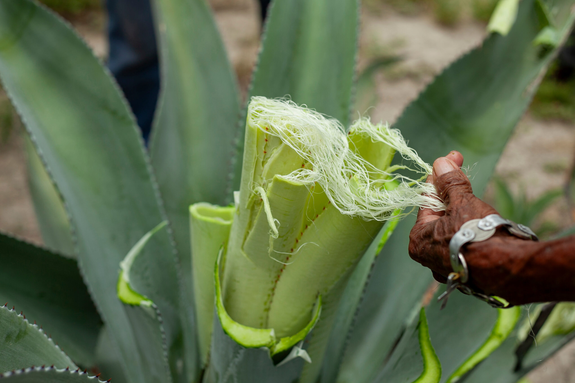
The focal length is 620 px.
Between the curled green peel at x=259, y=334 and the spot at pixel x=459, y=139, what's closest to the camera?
curled green peel at x=259, y=334
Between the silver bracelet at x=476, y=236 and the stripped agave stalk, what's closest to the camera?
silver bracelet
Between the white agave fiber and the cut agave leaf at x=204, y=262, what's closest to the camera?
white agave fiber
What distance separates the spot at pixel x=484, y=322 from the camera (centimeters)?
85.3
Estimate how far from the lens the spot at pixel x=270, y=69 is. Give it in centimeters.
97.1
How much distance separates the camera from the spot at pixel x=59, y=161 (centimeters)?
90.6
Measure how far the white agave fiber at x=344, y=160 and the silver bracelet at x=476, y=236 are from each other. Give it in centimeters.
18.7
